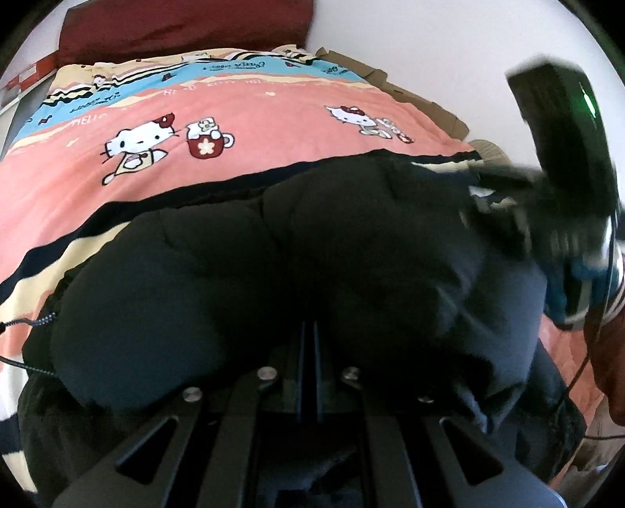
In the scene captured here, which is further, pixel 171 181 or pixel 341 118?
pixel 341 118

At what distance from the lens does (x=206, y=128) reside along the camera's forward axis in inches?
14.94

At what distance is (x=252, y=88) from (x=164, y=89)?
0.884 ft

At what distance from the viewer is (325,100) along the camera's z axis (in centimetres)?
63.8

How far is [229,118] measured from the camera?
0.42 m

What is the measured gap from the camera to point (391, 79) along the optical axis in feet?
2.80

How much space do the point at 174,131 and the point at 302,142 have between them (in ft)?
0.80

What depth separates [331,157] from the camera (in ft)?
1.38

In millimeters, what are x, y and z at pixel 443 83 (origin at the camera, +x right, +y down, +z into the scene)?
(517, -684, 676)

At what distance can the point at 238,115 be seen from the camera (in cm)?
44.1

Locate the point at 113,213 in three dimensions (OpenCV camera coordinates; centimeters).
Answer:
(-23.1, -5.0, 20.8)

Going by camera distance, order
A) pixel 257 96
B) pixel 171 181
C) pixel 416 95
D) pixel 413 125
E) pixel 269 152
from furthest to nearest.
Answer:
pixel 416 95 → pixel 413 125 → pixel 257 96 → pixel 269 152 → pixel 171 181

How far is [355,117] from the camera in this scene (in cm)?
60.5

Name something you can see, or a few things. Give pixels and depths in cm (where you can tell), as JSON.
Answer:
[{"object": "pink cartoon-cat blanket", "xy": [273, 112], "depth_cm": 48.8}, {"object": "dark red headboard", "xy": [183, 26]}]

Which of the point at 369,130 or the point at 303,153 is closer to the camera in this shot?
the point at 303,153

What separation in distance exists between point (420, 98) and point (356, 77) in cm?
30.7

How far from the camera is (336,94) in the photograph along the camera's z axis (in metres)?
0.70

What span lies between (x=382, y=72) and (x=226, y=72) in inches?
27.69
